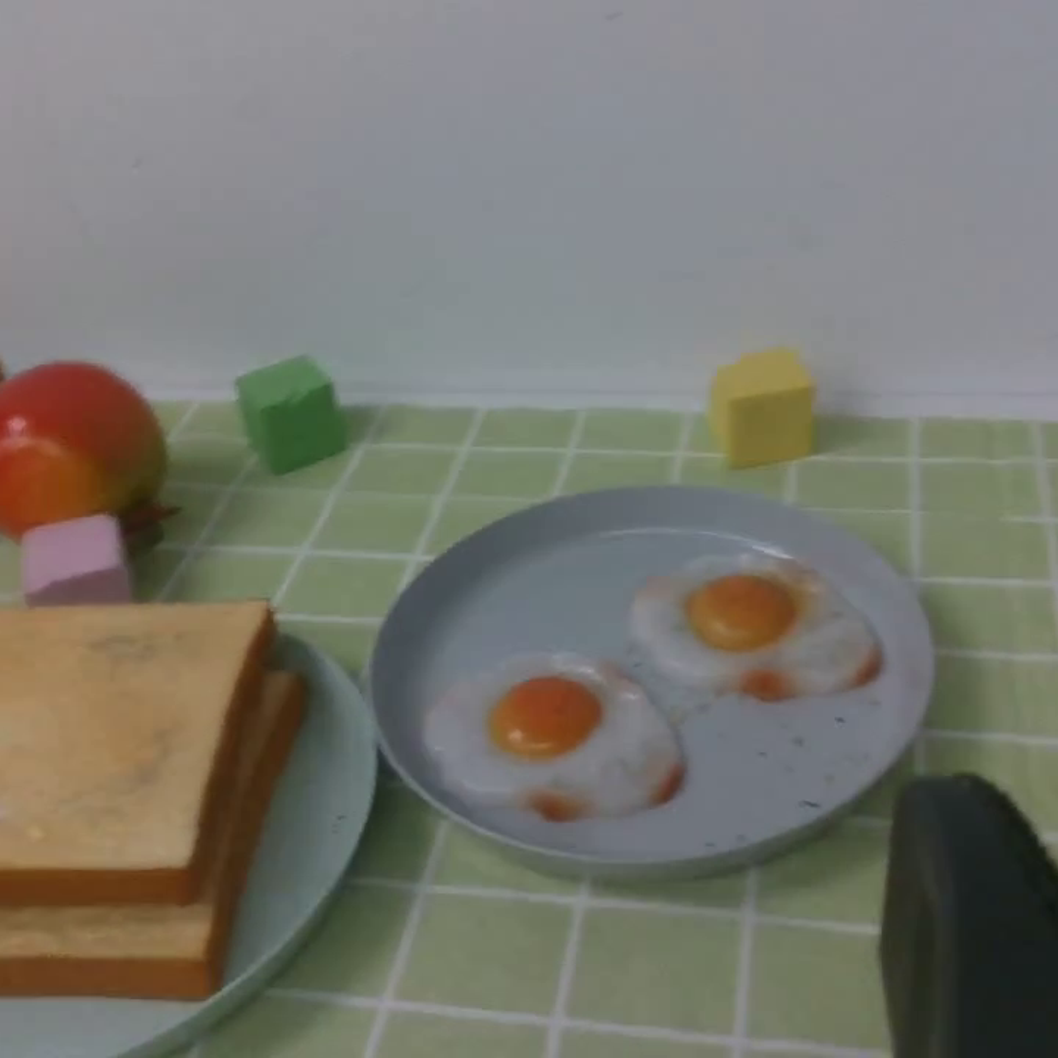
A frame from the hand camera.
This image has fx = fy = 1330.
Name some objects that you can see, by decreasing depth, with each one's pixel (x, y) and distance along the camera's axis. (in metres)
- green block: [291, 413]; 0.581 m
- yellow block: [760, 406]; 0.542 m
- gray plate: [562, 573]; 0.508 m
- pink block: [83, 560]; 0.493 m
- fried egg: [756, 625]; 0.462 m
- fried egg: [559, 736]; 0.429 m

